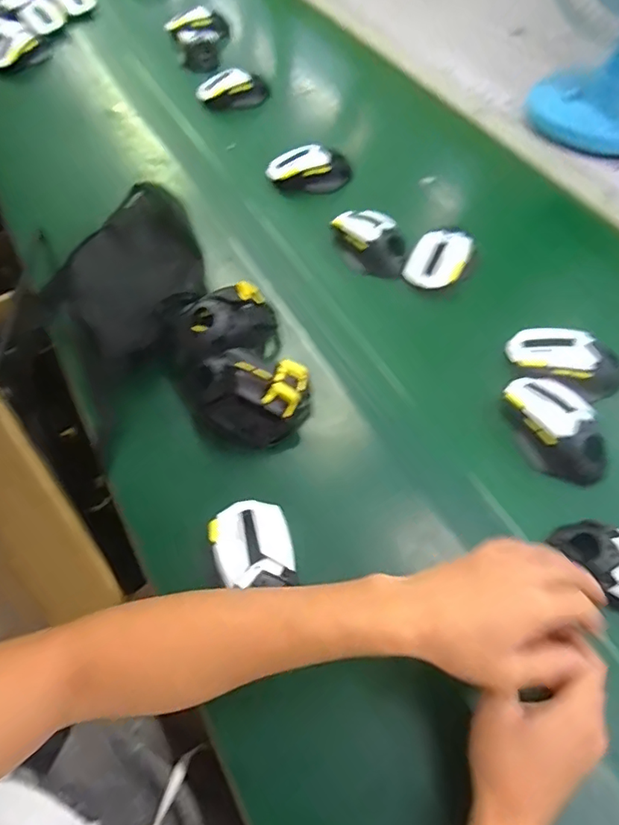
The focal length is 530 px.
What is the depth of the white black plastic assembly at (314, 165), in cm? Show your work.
Edge pixels: (266, 168), (352, 173)
True size ≈ 12.2 cm
Size in pixels = √((352 - 266)² + (173 - 168)²) = 86 px
Distance from the camera = focal length × true size / size in pixels = 530 × 12.2 / 86 = 75.2 cm
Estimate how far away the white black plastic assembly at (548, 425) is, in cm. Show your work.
Edge pixels: (521, 377), (597, 482)
True size ≈ 12.8 cm
Size in pixels = √((597 - 521)² + (482 - 377)²) = 130 px
Distance from the camera = focal length × true size / size in pixels = 530 × 12.8 / 130 = 52.2 cm
